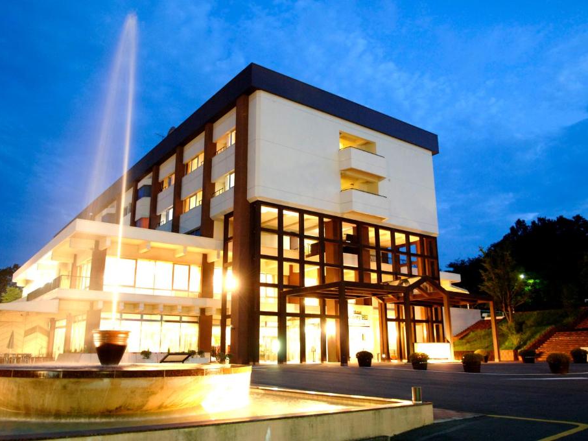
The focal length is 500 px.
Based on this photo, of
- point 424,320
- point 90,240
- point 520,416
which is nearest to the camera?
point 520,416

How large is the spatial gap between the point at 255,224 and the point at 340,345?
32.8 ft

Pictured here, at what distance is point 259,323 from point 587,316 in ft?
94.7

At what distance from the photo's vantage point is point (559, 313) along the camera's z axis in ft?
145

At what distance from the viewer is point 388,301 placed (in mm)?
35188

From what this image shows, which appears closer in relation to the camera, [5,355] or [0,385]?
[0,385]

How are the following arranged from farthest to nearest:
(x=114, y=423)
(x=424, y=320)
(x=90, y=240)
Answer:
1. (x=424, y=320)
2. (x=90, y=240)
3. (x=114, y=423)

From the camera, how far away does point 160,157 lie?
156 ft

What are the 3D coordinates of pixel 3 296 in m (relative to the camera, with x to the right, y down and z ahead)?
(-39.19, 10.19, 66.72)

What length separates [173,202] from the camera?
146 ft

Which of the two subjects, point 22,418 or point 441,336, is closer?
point 22,418

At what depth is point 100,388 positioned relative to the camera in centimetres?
774

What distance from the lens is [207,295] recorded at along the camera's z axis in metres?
36.7

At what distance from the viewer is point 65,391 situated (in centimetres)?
771

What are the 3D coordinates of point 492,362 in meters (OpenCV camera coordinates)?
(13.09, 9.35, 33.09)

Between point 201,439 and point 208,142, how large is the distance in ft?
117

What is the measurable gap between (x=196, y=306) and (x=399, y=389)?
22.9 meters

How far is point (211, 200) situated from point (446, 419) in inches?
1244

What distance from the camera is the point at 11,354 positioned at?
28855 mm

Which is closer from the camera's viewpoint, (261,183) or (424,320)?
(261,183)

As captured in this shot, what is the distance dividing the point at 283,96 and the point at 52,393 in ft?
103

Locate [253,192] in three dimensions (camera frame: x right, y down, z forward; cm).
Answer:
(-275, -188, 3400)

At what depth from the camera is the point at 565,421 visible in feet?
29.5
